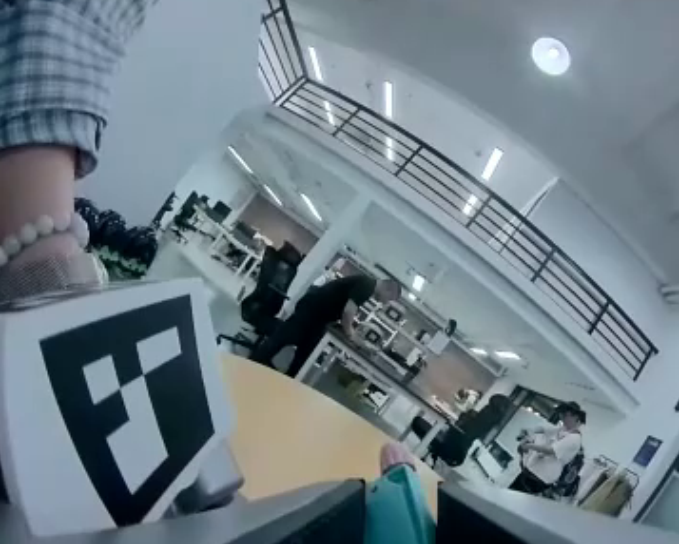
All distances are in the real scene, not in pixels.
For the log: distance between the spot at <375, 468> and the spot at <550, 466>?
Looks like 86.3in.
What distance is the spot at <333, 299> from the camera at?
85.6in, roughly.
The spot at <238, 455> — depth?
Maybe 13.1in.
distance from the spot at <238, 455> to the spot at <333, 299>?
72.7in
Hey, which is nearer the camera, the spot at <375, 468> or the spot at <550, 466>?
The spot at <375, 468>, by the look of it.
